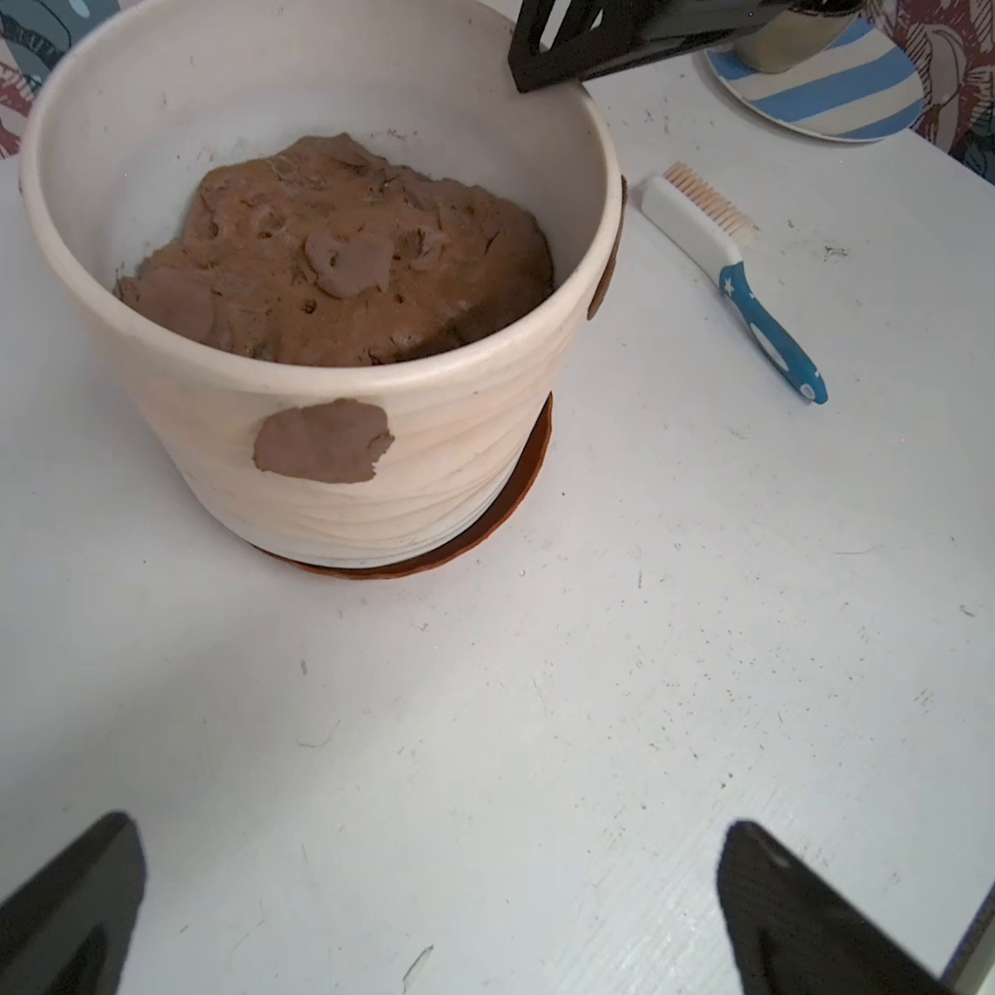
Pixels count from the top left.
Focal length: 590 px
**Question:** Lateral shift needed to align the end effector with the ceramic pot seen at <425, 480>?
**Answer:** 0.4 centimeters to the left

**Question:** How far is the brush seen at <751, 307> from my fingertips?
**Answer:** 41.3 centimeters

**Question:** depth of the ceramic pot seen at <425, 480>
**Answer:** 21.2 centimeters

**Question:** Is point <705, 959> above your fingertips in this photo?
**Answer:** no

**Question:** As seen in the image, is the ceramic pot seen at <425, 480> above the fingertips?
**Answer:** yes

